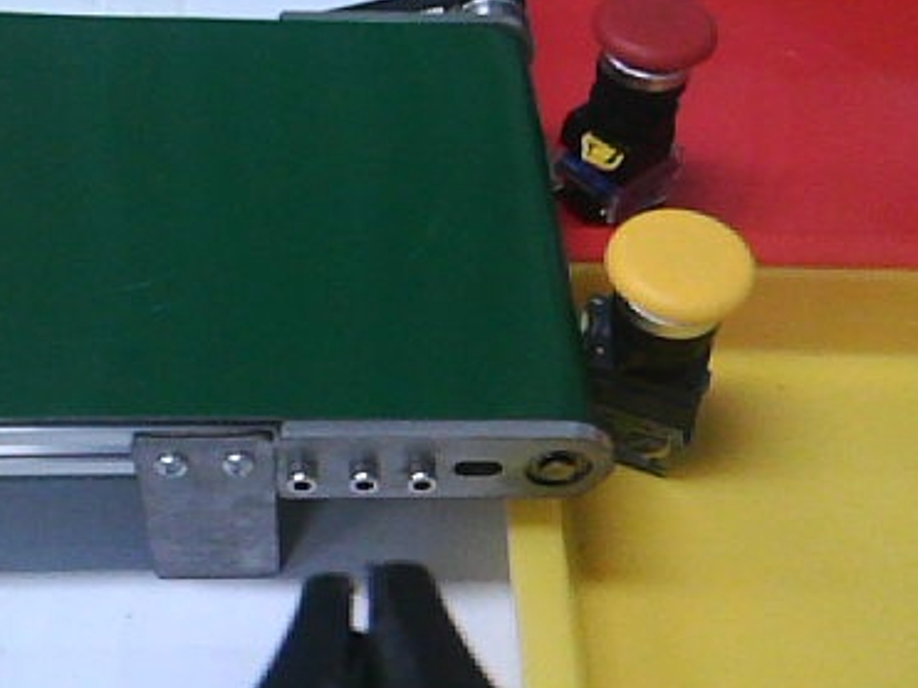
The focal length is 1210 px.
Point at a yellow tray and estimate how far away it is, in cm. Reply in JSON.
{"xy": [845, 659], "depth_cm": 32.8}
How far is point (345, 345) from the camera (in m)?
0.30
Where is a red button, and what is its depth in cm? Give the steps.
Pixel: (652, 28)
Edges: (595, 29), (716, 29)
Size in pixels = 716 - 595 = 121 px
Physical size ≈ 3.7 cm
Distance = focal length · physical size / size in pixels = 1210 · 3.7 / 121 = 37.0 cm
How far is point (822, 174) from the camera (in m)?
0.45
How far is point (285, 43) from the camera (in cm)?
36.8
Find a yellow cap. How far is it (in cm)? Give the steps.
Pixel: (679, 263)
Edges: (630, 217), (727, 314)
Size in pixels = √((727 - 630)² + (314 - 217)²) = 137 px
Physical size ≈ 3.6 cm
Distance = focal length · physical size / size in pixels = 1210 · 3.6 / 137 = 31.8 cm
